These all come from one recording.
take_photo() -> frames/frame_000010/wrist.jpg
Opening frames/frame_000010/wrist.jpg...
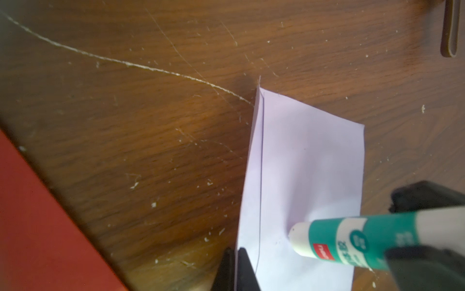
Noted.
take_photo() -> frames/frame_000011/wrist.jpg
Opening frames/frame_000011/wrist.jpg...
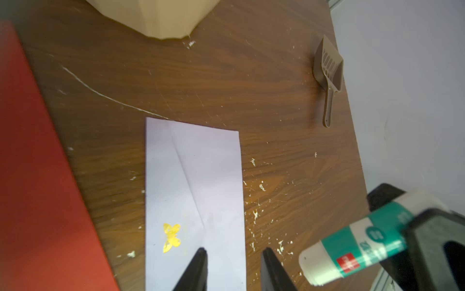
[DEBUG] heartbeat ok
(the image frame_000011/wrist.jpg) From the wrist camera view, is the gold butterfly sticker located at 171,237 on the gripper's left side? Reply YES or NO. YES
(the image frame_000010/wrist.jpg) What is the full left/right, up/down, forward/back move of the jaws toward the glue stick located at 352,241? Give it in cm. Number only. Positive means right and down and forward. 5.8, -1.8, -0.9
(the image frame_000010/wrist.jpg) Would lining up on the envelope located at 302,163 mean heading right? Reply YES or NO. YES
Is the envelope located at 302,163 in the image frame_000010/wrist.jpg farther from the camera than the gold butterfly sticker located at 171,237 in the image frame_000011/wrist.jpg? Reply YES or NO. NO
